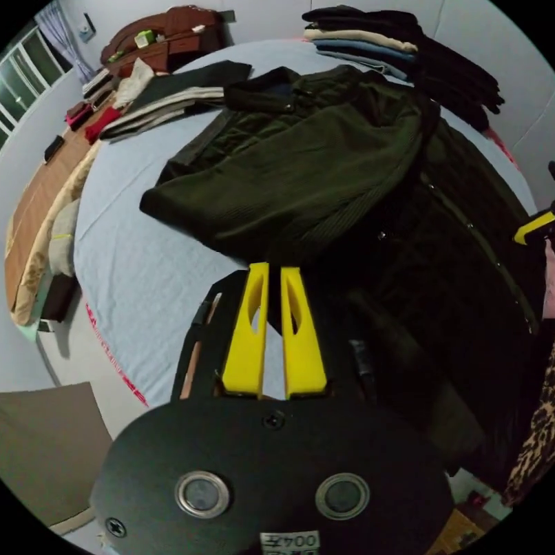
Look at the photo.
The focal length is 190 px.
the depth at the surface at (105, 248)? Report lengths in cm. It's roughly 22.7 centimeters from the lens.
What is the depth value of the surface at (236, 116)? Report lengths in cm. Its depth is about 24.9 centimeters.
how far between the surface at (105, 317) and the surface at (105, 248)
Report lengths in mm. Close to 106 millimeters.
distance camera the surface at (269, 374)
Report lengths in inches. 7.5 inches or so.
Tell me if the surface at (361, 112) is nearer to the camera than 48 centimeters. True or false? true
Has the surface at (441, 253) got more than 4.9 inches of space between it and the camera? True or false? true
